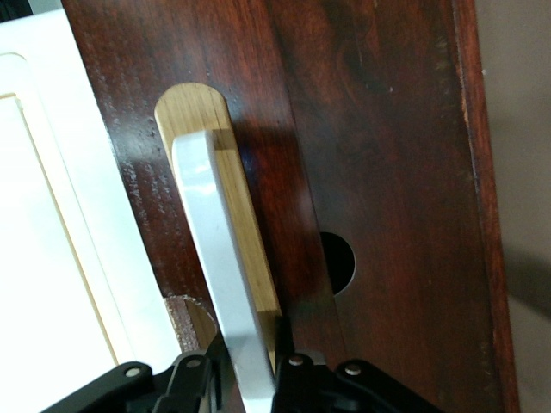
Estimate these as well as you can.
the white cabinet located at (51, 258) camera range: 8 in.
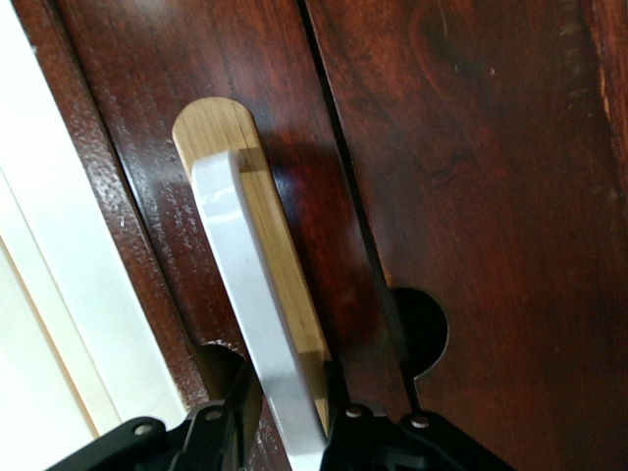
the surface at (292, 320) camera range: 6 in.
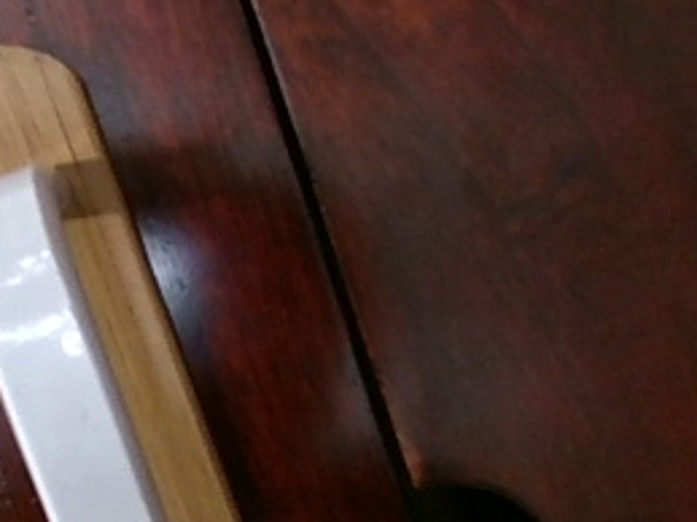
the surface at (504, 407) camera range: 7 in.
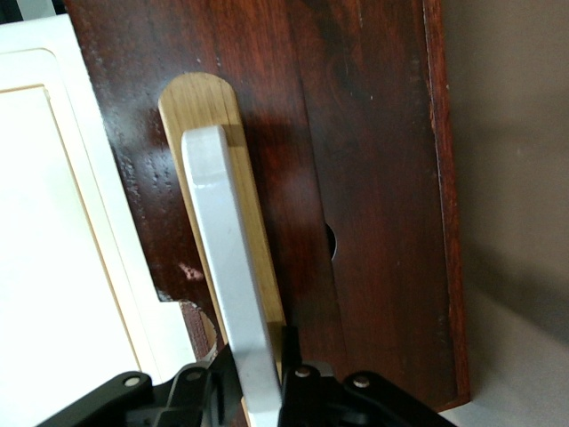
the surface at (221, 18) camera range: 5 in.
